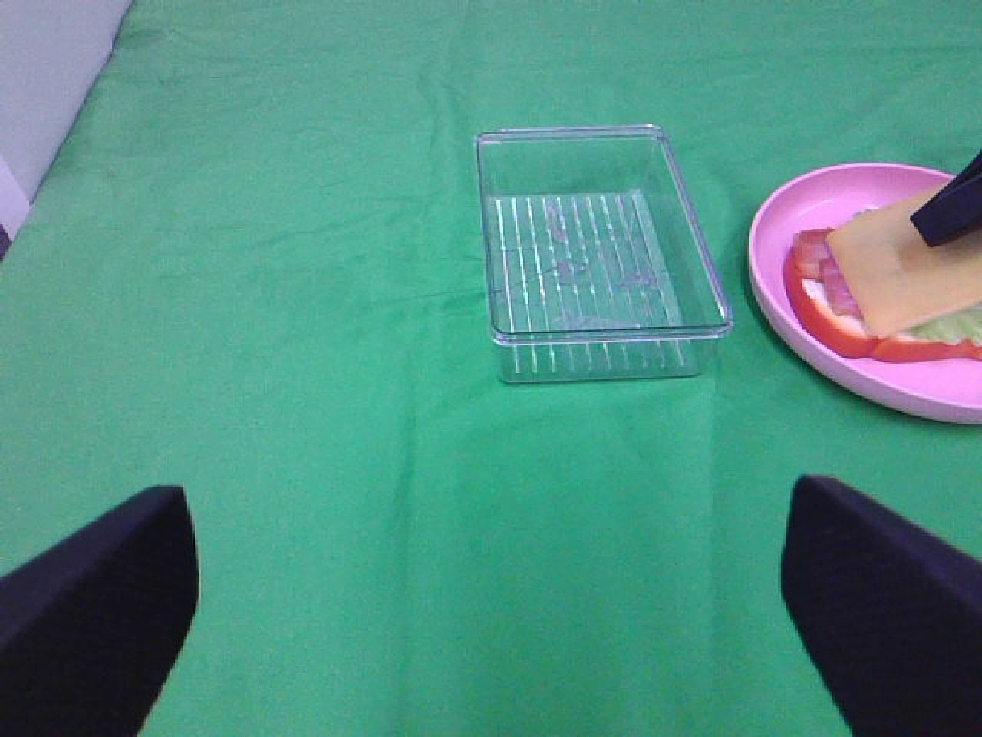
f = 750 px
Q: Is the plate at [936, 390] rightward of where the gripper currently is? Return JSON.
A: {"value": true}
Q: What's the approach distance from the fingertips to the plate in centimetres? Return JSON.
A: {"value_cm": 29.1}
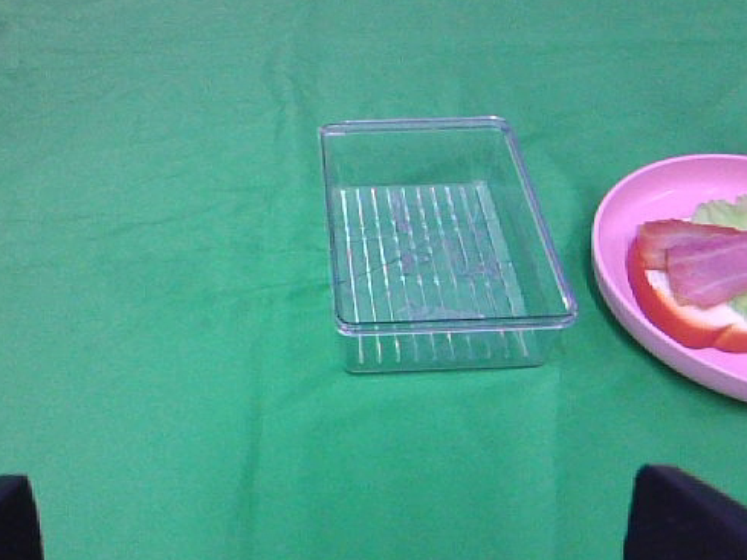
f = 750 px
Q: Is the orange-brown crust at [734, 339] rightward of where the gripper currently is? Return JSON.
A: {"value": true}
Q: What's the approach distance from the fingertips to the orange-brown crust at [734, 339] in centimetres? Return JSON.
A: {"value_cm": 30.7}
